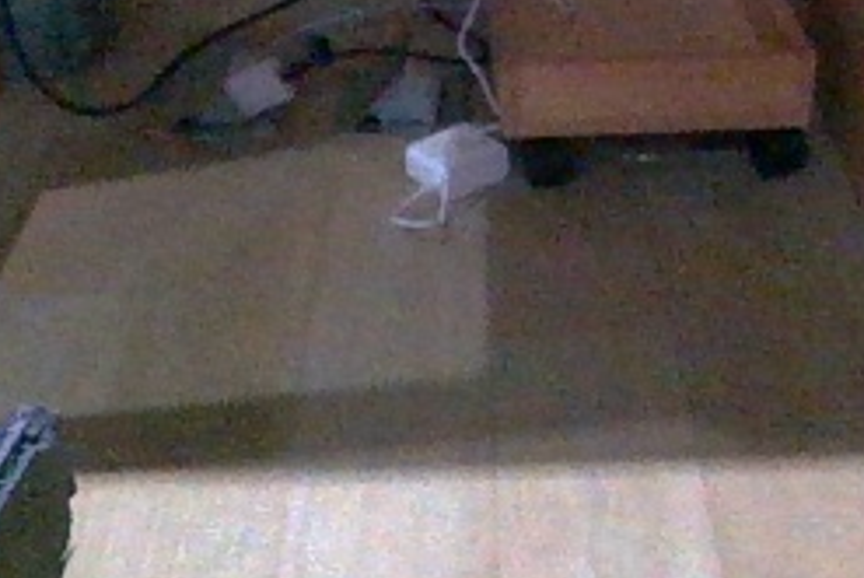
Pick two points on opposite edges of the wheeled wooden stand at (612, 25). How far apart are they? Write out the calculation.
Real size ≈ 26.8 cm
Edges: (488, 30), (795, 18)
Size in pixels = √((795 - 488)² + (30 - 18)²) = 307 px
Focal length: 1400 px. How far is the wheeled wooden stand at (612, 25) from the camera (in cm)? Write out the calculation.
Distance = focal length · real size / size in pixels = 1400 · 26.8 / 307 = 122.2 cm
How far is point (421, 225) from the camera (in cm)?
108.9
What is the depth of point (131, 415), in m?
0.91
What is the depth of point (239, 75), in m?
1.26
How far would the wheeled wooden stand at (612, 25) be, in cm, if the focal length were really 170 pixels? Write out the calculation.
Distance = focal length · real size / size in pixels = 170 · 26.8 / 307 = 14.8 cm
